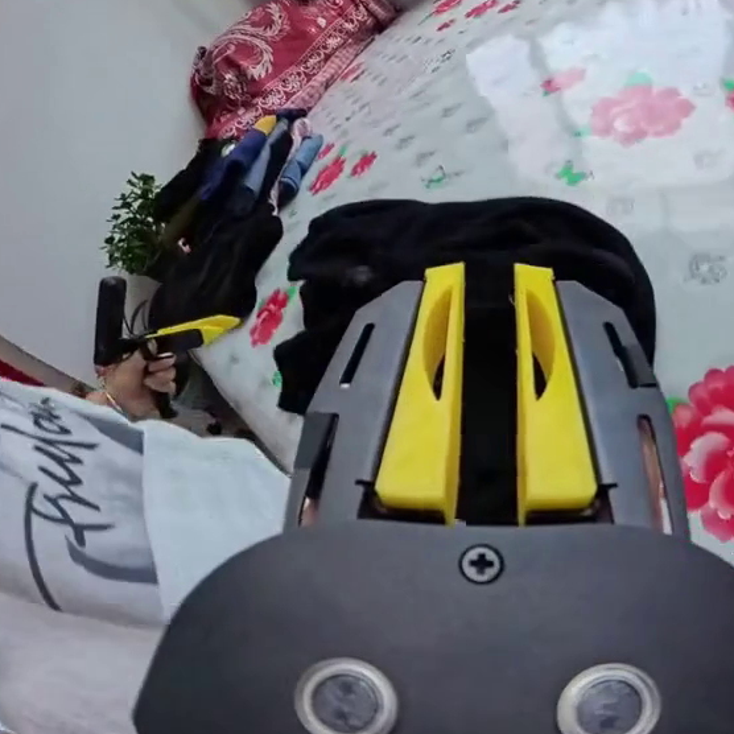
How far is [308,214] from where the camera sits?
756mm

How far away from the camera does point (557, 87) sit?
378mm

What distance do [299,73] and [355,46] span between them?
0.311m

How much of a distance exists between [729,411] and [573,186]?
272 mm

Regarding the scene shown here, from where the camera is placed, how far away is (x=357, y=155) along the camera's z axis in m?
0.731

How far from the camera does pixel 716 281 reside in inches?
7.54

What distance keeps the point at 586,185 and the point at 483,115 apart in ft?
0.897

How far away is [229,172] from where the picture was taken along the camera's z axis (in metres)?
0.786

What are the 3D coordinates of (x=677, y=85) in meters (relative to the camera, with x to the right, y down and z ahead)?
(0.351, -0.316, 0.239)

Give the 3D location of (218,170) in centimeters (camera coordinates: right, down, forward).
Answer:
(-39.5, -45.6, 82.2)

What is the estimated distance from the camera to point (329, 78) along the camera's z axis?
1.270 meters

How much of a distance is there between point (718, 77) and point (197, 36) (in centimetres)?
208.6

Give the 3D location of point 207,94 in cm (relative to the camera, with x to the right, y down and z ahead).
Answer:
(-79.3, -112.9, 131.9)

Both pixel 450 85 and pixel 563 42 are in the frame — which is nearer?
pixel 563 42

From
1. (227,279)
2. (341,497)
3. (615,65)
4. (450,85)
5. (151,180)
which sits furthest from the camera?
(151,180)

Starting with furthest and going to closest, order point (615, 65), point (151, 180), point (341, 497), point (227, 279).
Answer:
point (151, 180), point (227, 279), point (615, 65), point (341, 497)

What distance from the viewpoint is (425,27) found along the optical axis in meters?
0.911

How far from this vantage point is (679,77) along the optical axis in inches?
9.38

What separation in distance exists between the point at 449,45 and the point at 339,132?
0.384m

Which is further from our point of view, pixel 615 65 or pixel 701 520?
pixel 615 65

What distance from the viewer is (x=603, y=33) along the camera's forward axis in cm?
34.4

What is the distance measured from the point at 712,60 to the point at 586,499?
54.9cm

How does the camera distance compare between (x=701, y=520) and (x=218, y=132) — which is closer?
(x=701, y=520)
